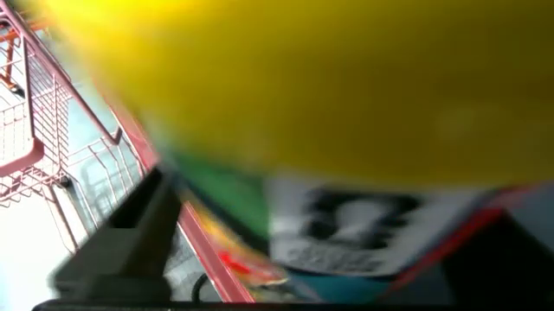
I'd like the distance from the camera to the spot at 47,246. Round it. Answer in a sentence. The depth is 47 inches.
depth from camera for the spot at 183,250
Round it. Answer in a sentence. The depth is 44 inches.
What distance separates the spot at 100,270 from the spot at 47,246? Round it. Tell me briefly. Best guess: 59 inches.
